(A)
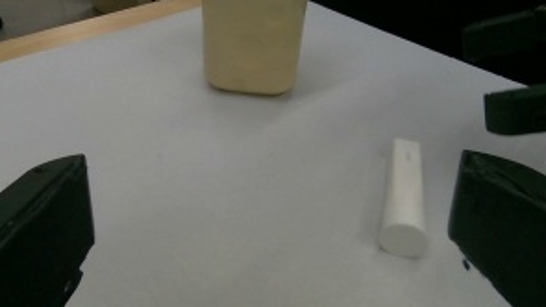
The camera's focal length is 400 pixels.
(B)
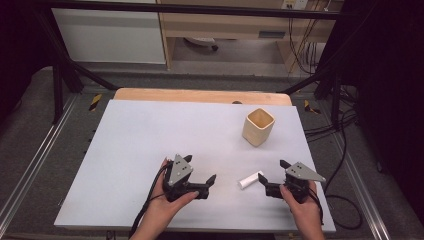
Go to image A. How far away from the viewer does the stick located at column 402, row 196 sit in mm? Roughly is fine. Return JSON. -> {"estimate_mm": 241}
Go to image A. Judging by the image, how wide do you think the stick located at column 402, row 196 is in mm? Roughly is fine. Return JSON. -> {"estimate_mm": 22}
